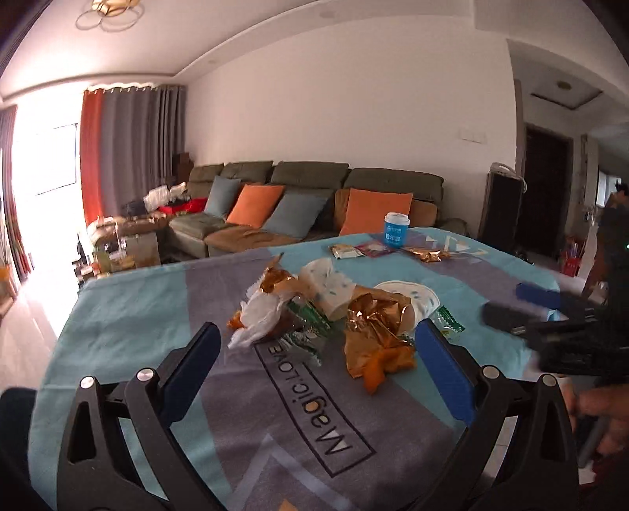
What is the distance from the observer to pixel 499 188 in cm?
110.0

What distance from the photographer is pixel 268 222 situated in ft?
5.754

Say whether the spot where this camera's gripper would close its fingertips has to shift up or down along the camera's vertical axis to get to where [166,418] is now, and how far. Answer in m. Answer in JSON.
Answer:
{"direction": "down", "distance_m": 0.017}

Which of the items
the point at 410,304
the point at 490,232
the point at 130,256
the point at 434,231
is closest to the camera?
the point at 410,304

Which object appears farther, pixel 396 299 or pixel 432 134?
pixel 432 134

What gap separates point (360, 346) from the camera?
200 mm

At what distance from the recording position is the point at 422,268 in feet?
1.359

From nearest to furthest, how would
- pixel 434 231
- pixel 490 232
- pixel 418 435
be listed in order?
pixel 418 435, pixel 434 231, pixel 490 232

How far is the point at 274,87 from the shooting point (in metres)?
2.052

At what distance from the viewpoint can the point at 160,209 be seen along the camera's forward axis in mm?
2350

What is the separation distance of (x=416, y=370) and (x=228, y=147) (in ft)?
10.005

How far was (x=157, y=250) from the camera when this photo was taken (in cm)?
95.7

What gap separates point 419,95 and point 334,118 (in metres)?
0.750

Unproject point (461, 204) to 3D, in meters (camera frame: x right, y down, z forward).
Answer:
(1.035, -0.362, 1.493)

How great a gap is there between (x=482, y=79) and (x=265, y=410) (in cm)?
209.8

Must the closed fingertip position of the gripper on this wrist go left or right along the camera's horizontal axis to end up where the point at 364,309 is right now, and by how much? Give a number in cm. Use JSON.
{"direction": "right", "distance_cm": 4.4}

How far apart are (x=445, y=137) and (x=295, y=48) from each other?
1741 mm

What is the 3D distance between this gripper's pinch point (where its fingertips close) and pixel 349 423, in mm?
95

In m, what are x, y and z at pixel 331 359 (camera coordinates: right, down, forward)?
(0.013, 0.099, 0.213)

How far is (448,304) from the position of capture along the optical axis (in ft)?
0.983

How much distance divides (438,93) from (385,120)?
1.625 ft

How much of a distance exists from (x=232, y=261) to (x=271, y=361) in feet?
0.791

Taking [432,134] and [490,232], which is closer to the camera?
[490,232]

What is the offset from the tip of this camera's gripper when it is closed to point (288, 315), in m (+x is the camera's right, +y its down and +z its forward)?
(-0.027, 0.022, 0.091)

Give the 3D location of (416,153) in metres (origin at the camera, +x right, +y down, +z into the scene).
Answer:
(0.732, -0.744, 1.564)

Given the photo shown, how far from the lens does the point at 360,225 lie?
1438 mm
